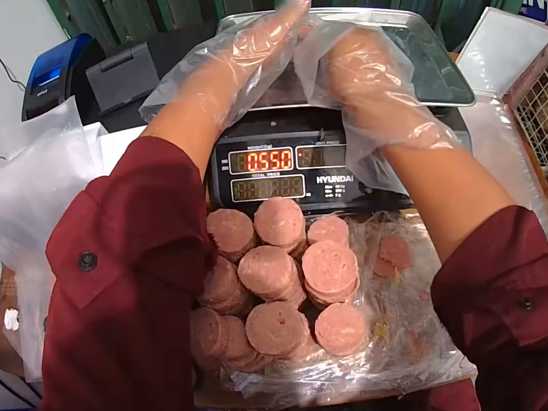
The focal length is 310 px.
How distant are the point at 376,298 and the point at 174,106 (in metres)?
0.29

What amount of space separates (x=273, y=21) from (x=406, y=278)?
31.3 centimetres

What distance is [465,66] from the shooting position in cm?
48.2

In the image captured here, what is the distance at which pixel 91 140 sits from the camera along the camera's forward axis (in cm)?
28.9

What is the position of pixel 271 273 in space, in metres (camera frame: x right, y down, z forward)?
(-0.002, 0.055, 0.245)

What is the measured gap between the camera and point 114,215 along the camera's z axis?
164 mm

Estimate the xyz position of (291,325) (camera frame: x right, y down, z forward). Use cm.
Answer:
(1.3, 9.3, 22.6)

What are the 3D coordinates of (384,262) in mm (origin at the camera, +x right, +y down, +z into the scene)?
(129, 66, 342)

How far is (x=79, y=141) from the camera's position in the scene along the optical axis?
0.726ft

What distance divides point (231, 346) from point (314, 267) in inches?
3.78

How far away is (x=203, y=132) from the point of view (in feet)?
0.73

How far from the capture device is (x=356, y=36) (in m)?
0.25

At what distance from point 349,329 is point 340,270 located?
54mm

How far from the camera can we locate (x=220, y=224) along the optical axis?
0.886 ft

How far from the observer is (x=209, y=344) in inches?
8.99

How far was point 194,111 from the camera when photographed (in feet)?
0.74

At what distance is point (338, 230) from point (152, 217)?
0.20 metres

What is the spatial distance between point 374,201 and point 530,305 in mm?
252
